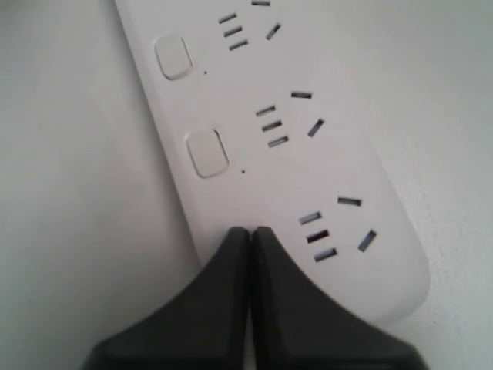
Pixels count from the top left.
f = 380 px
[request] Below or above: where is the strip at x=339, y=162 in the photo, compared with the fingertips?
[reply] Above.
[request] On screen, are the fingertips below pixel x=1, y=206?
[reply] Yes.
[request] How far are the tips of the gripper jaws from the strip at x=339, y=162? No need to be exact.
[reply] 5cm.
